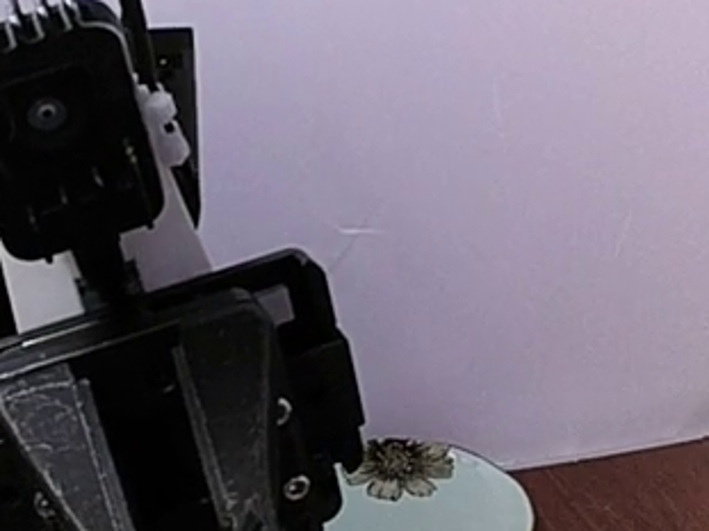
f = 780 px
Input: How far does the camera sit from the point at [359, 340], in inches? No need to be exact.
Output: 27 inches.
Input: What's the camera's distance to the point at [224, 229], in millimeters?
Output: 633 millimeters.
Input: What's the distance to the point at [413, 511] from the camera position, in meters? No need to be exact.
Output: 0.61 meters.
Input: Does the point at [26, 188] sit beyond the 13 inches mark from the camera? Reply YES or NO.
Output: NO.
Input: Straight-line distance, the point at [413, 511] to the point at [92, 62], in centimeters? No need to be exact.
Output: 55 centimeters.
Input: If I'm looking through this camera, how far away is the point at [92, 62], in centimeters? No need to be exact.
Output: 13 centimeters.
